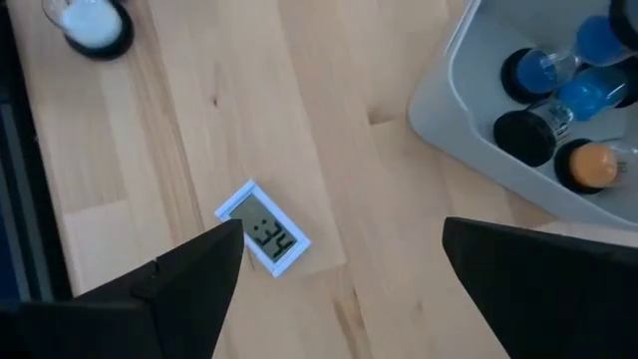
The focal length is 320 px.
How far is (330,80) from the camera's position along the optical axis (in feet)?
0.837

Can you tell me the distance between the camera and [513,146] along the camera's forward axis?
24.8 centimetres

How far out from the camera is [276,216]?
0.228m

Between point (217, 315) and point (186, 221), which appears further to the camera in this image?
point (186, 221)

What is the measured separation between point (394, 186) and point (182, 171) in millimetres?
160

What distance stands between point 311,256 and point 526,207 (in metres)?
0.182

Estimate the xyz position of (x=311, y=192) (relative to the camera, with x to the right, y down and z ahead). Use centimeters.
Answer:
(-0.5, 1.1, 24.6)

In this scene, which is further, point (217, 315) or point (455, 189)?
point (455, 189)

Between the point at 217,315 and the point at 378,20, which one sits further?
the point at 378,20

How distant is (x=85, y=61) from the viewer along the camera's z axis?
23.5 cm

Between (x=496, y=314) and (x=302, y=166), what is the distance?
0.180 meters

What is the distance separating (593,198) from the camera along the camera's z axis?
26.3 centimetres

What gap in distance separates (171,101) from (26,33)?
113 millimetres

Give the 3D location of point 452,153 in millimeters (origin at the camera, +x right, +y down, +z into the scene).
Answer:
(104, -20, 251)

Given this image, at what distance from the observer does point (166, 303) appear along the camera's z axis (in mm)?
63

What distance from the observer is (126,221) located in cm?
22.9

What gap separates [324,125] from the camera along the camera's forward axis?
0.251 m

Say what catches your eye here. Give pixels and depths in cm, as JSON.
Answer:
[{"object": "small white clock card", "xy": [265, 240], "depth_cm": 22.6}, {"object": "grey tray", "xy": [461, 118], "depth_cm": 19.2}]
